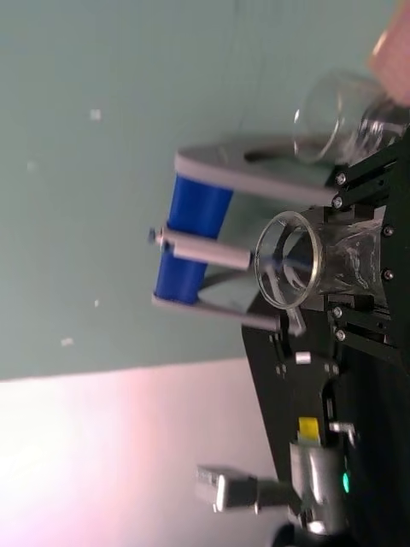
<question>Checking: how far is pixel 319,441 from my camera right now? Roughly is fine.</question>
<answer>Around 355 millimeters.</answer>
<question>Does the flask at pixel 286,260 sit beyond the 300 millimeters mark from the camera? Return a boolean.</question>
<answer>False</answer>
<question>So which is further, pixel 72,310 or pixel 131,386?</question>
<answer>That's pixel 131,386.</answer>
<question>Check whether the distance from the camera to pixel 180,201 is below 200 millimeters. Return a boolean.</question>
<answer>False</answer>
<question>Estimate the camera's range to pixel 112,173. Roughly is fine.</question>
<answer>470 millimeters, roughly.</answer>
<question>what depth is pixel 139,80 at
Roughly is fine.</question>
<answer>About 375 millimeters from the camera.</answer>
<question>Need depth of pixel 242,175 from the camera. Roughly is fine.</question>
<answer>369 millimeters from the camera.</answer>
